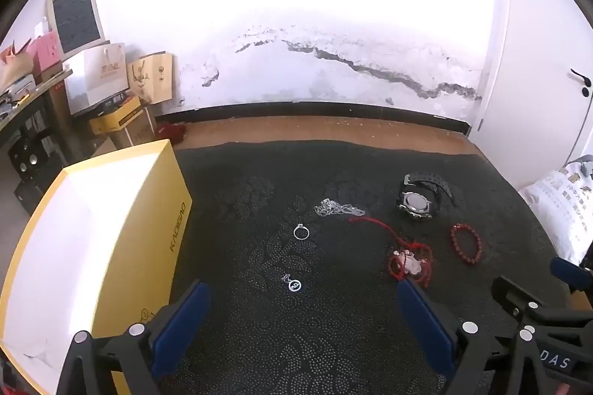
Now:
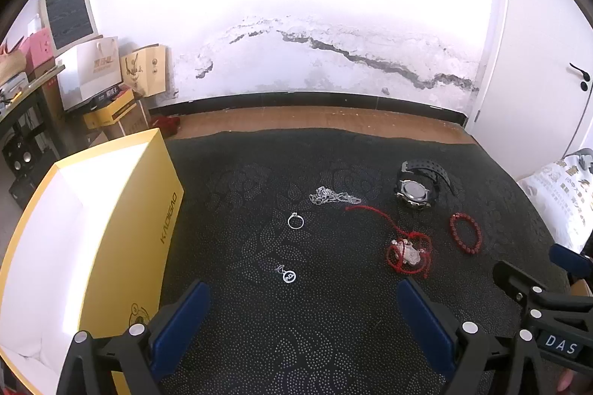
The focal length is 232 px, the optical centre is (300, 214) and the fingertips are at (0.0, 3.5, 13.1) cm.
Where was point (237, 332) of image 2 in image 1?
[244, 338]
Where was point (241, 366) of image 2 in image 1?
[247, 371]
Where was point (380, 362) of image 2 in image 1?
[381, 368]
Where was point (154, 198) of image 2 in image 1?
[164, 208]
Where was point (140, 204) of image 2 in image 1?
[151, 213]
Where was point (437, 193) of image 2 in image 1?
[438, 204]
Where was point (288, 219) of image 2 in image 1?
[294, 230]
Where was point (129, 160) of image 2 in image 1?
[140, 170]
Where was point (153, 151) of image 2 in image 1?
[163, 162]
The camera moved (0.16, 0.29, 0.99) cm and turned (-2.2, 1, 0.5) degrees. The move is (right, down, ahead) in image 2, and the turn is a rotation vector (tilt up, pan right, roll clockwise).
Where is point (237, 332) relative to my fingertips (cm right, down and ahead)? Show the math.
Same point in image 1: (244, 338)
Lens distortion: too large to triangulate
Depth ≈ 18.9 cm
Right of the camera ≈ -5.9 cm
Down from the camera ≈ 11.0 cm
From the fingertips = (right, down, depth) - fingertips = (-5.9, 11.0, 18.9) - (0.0, 3.5, 13.1) = (-5.9, 7.5, 5.8) cm
Is that point where the fingertips would close? no
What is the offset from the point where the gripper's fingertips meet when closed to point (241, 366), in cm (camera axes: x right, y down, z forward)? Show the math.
Same point in image 1: (247, 371)
Lens distortion: too large to triangulate
Depth ≈ 16.8 cm
Right of the camera ≈ -5.2 cm
Down from the camera ≈ 13.5 cm
From the fingertips = (right, down, depth) - fingertips = (-5.2, 13.5, 16.8) - (0.0, 3.5, 13.1) = (-5.2, 10.0, 3.7) cm
Is that point where the fingertips would close? no
